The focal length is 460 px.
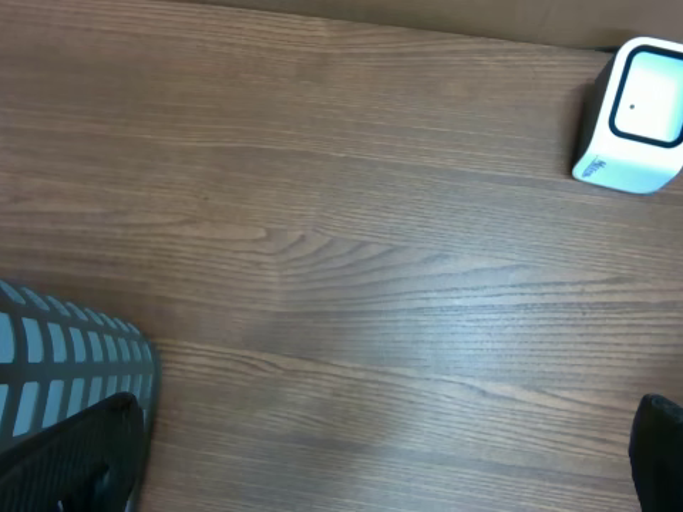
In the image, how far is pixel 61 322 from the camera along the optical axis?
30.2cm

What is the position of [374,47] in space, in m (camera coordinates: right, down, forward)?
(0.038, -0.233, 0.514)

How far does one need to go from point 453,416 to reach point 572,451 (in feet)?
0.384

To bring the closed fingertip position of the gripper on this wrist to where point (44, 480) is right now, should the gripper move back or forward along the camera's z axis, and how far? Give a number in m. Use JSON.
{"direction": "back", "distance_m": 0.024}

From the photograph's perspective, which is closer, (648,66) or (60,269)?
(648,66)

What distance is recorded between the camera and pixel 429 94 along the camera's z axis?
497 millimetres

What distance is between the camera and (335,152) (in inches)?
19.40

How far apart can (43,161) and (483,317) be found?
49.0 centimetres

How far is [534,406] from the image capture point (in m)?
0.426

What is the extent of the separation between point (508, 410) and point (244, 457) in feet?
0.834

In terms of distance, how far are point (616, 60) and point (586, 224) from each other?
156mm

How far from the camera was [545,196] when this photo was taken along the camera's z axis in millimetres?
464

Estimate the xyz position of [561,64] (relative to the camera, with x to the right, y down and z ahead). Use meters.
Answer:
(0.244, -0.213, 0.492)

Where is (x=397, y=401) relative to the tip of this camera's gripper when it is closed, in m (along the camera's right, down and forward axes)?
(0.047, 0.105, 0.343)

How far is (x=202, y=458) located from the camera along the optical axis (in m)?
0.444

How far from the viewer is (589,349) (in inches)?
16.97

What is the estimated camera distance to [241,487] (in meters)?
0.436

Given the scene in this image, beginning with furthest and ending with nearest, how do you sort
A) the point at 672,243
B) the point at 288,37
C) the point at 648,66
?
1. the point at 288,37
2. the point at 672,243
3. the point at 648,66

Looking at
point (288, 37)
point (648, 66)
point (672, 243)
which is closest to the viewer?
point (648, 66)

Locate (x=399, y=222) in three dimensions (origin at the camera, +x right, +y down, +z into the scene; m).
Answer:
(0.060, -0.034, 0.472)

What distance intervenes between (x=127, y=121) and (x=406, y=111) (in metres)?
0.302

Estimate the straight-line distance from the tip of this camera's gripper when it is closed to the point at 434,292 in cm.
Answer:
37.1

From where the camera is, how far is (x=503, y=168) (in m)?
0.474

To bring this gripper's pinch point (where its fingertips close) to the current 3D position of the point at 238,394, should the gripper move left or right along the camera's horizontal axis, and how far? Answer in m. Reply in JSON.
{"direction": "left", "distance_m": 0.105}

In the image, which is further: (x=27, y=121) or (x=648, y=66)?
(x=27, y=121)

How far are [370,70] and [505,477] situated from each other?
438 millimetres

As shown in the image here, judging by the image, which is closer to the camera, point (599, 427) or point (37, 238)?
point (599, 427)
